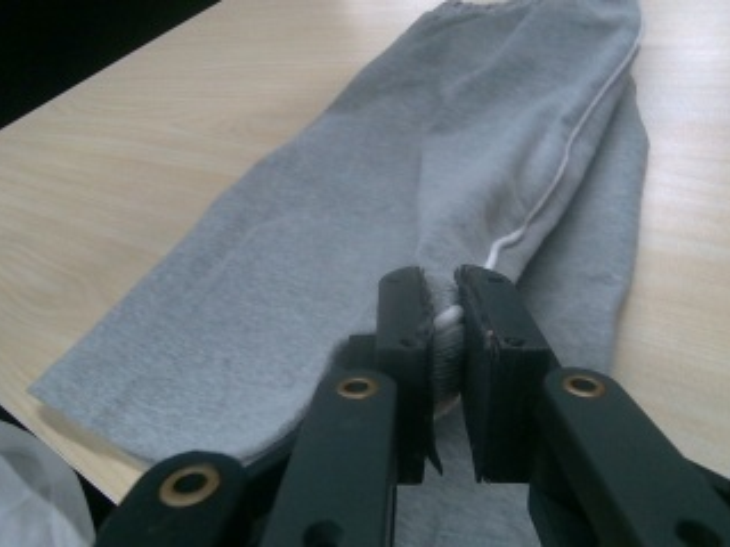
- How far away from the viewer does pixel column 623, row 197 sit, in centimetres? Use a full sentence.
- Measured from the camera, pixel column 623, row 197 is 22.6 cm away.
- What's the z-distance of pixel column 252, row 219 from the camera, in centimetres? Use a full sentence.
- The estimated depth of pixel column 252, row 219 from the camera is 29.5 cm.
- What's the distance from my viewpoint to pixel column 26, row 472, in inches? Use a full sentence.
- From the lens, pixel column 26, row 472 is about 12.8 in away.
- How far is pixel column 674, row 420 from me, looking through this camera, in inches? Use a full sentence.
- Pixel column 674, row 420 has a depth from the camera of 6.1 in.
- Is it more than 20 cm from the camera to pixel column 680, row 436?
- No
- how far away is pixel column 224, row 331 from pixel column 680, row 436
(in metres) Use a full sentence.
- Pixel column 224, row 331 lies at a distance from pixel column 680, row 436 of about 0.192 m.
